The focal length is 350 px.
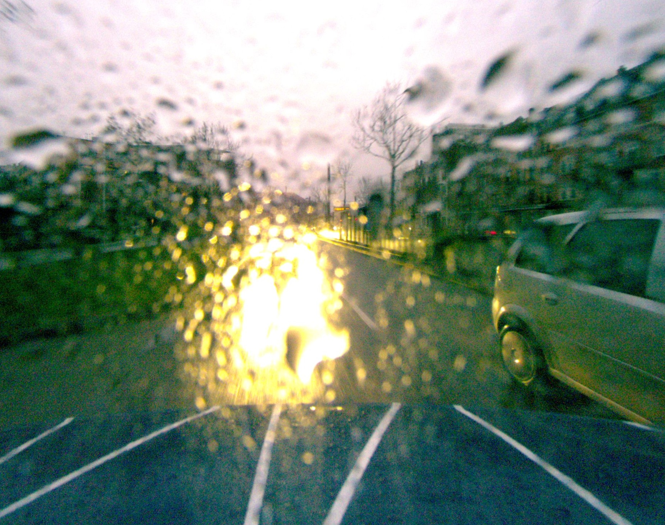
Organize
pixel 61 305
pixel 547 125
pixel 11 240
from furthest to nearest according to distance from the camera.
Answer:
1. pixel 547 125
2. pixel 11 240
3. pixel 61 305

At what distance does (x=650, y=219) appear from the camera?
4054cm

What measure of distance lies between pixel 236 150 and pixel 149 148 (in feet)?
51.5

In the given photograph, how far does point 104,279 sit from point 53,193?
2114 centimetres

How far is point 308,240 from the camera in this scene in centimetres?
2451

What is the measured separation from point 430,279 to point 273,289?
4899 mm

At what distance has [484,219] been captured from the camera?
104 feet

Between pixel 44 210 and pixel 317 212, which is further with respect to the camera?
pixel 317 212

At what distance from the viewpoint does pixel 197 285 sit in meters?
8.77

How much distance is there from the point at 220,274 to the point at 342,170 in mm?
23667

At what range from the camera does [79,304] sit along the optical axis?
6.02 m

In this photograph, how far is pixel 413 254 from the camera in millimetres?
14016

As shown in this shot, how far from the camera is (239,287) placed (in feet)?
31.7

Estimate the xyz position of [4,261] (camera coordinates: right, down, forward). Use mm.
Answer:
(-12150, 12, 11287)

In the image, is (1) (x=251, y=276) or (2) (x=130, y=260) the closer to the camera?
(1) (x=251, y=276)

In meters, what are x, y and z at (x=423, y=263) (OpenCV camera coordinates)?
(3.05, -0.02, 12.76)

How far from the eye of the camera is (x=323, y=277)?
1136 centimetres

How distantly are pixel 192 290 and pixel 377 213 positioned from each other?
51.6ft

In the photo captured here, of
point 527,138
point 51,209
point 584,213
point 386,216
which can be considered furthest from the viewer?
point 527,138

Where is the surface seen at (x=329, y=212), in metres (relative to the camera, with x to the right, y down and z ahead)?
(-0.57, -5.59, 38.46)

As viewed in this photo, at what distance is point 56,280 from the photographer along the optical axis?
807 cm

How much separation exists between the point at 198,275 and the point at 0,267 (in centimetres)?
652

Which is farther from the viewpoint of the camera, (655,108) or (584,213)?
(584,213)
